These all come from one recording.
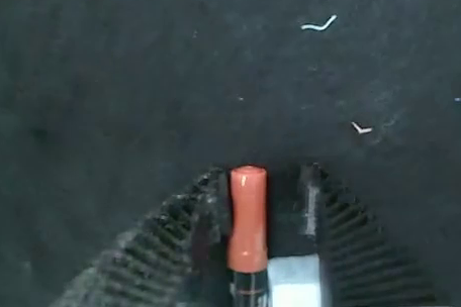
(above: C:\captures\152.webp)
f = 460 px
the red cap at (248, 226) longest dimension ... 2.7 cm
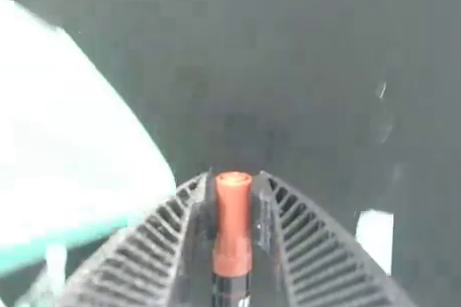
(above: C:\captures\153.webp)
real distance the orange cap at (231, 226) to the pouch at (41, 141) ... 17.8 cm
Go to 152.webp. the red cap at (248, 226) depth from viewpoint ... 11.6 cm
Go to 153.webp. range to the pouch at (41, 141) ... 26.5 cm
